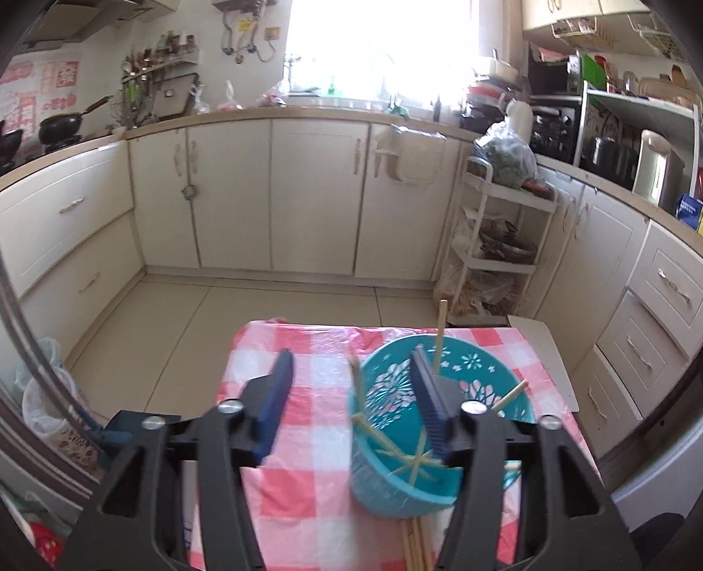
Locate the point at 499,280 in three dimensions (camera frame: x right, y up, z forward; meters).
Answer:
(0.641, 0.021, 1.053)

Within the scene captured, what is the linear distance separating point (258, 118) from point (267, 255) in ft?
1.92

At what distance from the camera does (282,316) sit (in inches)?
41.95

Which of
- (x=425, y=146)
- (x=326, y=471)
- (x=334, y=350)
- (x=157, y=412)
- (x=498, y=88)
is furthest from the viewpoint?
(x=498, y=88)

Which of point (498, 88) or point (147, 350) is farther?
point (498, 88)

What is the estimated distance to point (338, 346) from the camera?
393mm

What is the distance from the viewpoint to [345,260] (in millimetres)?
1182

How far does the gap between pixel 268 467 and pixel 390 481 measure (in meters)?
0.18

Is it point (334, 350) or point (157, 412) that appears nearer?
point (334, 350)

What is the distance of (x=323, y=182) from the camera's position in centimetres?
98.6

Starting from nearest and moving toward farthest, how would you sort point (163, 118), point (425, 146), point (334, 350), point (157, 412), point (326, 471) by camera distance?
point (326, 471)
point (334, 350)
point (157, 412)
point (425, 146)
point (163, 118)

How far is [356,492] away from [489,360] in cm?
15.9

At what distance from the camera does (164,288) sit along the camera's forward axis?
3.637ft

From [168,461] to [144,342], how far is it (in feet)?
3.59

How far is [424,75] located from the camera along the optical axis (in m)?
1.19

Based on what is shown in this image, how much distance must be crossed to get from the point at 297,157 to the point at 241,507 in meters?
1.05

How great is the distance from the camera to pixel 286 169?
0.95 meters

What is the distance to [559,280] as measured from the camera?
2.688ft

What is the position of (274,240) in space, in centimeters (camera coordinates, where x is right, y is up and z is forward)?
(-32.7, 19.2, 111.5)

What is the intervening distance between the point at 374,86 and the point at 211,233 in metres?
1.18

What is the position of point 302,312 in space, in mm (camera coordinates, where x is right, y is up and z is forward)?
(-201, -110, 1100)

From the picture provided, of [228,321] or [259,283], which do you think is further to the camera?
[259,283]

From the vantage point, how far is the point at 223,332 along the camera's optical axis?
0.95m
